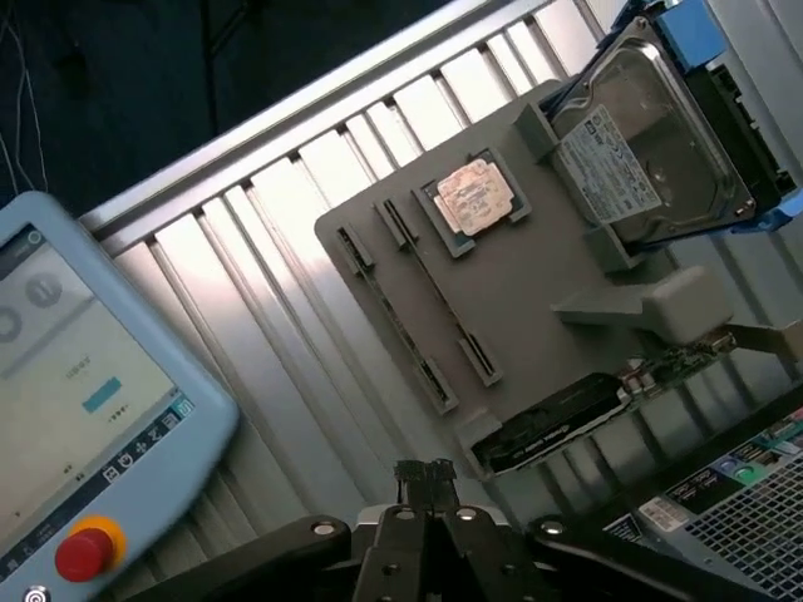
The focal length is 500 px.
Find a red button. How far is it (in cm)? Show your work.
Position in the image: (84, 554)
Endpoints: (74, 534), (94, 576)
Size in pixels = √((94 − 74)² + (576 − 534)²) = 47 px
True size ≈ 2.8 cm
Distance = focal length × true size / size in pixels = 500 × 2.8 / 47 = 29.8 cm
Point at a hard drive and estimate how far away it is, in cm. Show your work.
Position in the image: (645, 163)
Endpoints: (605, 49), (700, 231)
Size in pixels = √((700 − 605)² + (231 − 49)²) = 205 px
True size ≈ 10.3 cm
Distance = focal length × true size / size in pixels = 500 × 10.3 / 205 = 25.1 cm
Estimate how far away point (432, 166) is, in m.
0.35
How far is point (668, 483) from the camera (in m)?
0.35
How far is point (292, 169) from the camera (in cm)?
35.9
